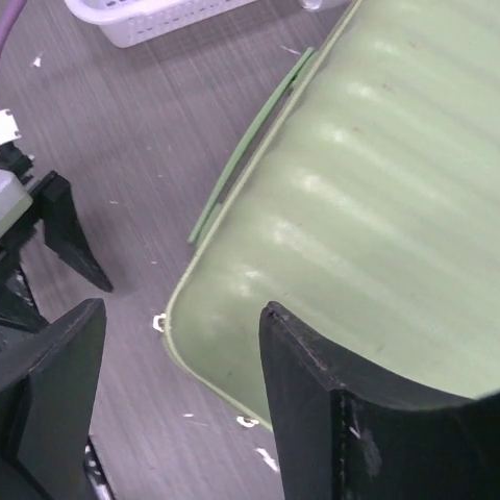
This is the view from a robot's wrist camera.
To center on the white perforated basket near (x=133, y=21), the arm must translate left.
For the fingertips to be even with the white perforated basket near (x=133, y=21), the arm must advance 38 centimetres.
